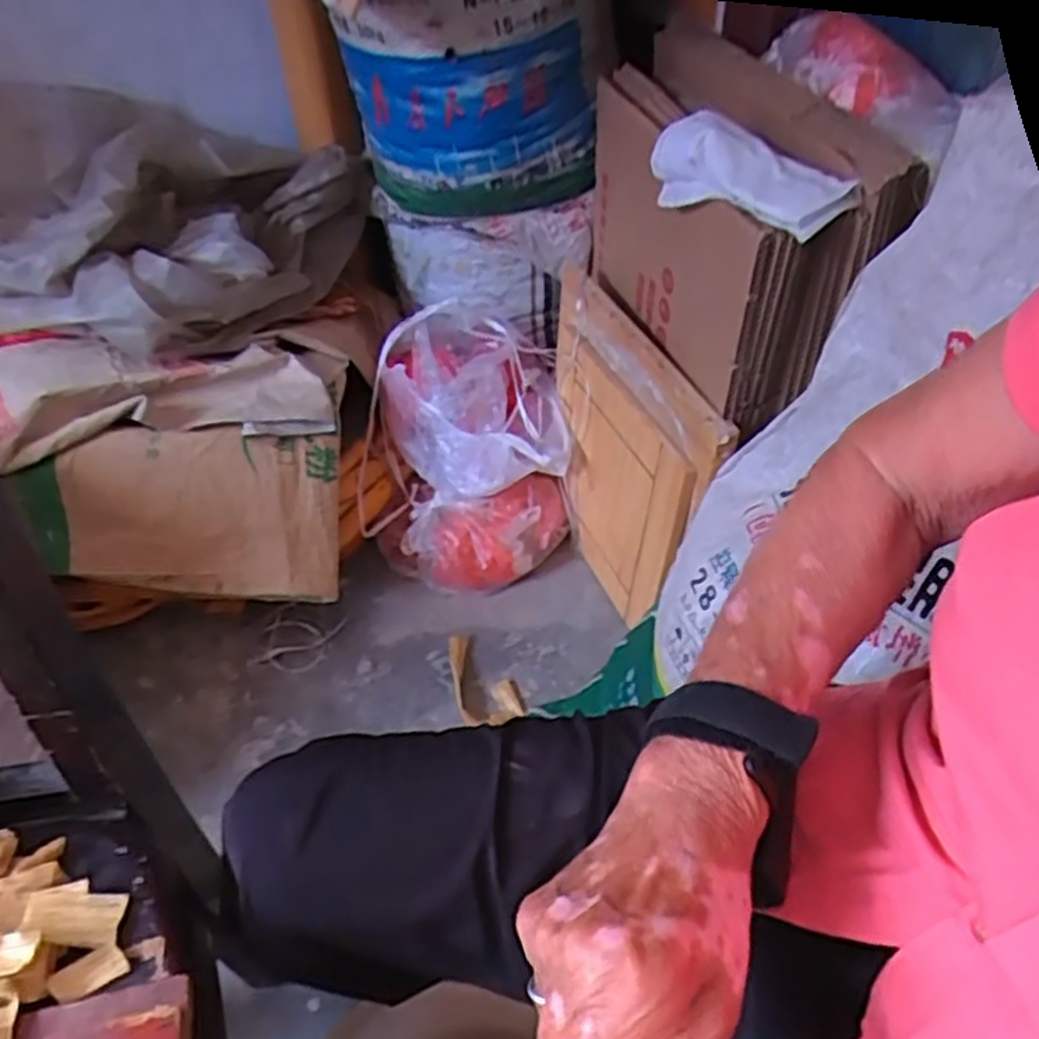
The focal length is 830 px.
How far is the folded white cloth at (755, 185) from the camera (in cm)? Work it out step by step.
Edges: (652, 151), (860, 204)
Actual size ≈ 20.3 cm
Size in the image = √((860 − 652)² + (204 − 151)²) = 215 px
Distance from the camera = focal length × actual size / size in the image = 830 × 20.3 / 215 = 78.4 cm
